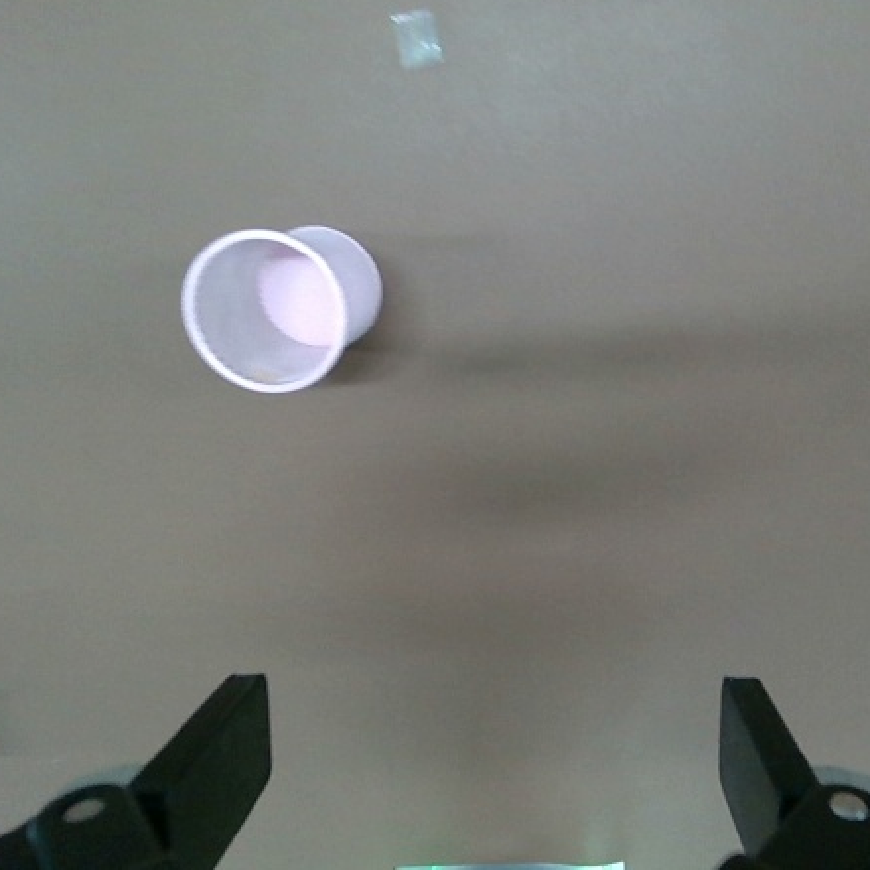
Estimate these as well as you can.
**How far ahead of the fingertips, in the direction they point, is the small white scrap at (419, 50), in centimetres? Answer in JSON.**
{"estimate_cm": 31.3}

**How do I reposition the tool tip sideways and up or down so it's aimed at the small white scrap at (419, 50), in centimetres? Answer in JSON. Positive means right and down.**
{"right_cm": -6.6, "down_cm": -24.8}

